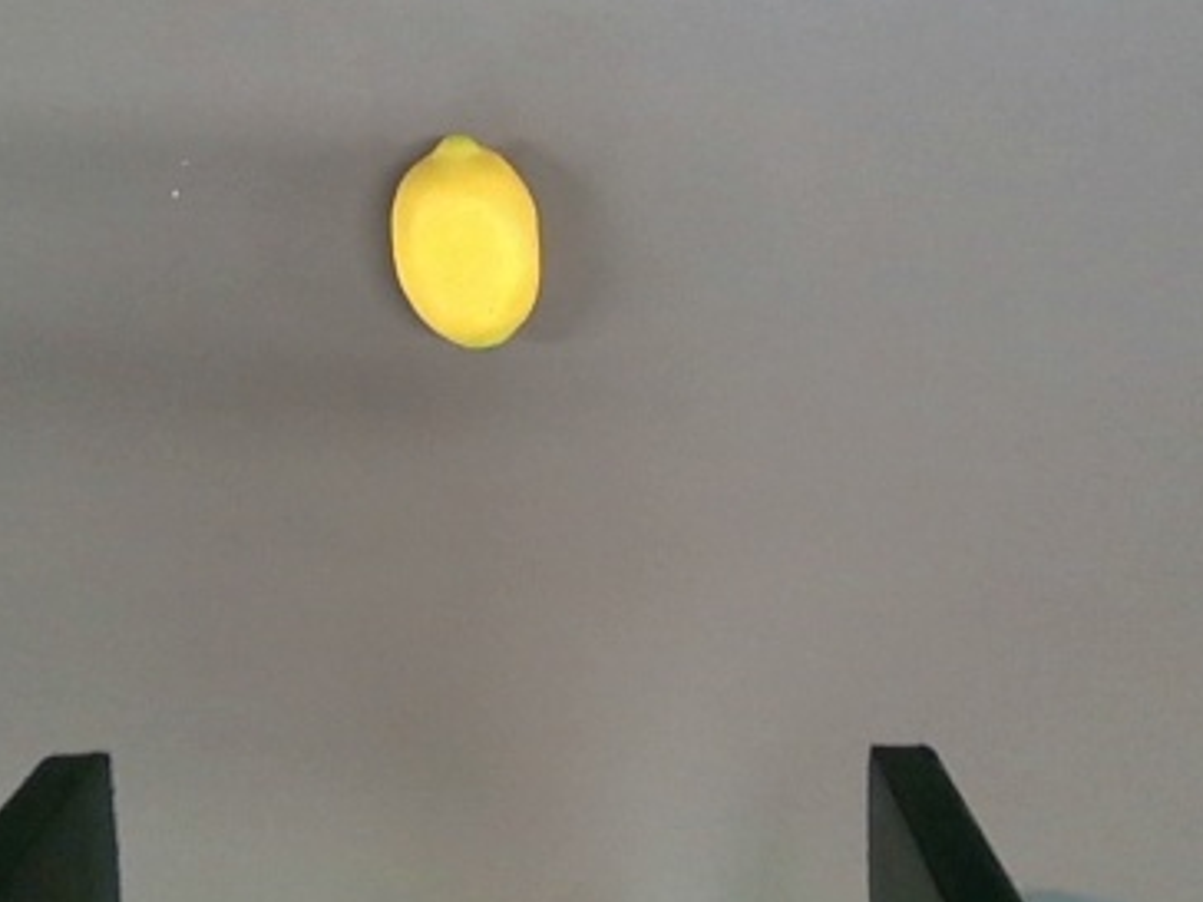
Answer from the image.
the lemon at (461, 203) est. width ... 6.1 cm.
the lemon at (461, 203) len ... 8.7 cm.
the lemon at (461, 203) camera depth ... 52.4 cm.
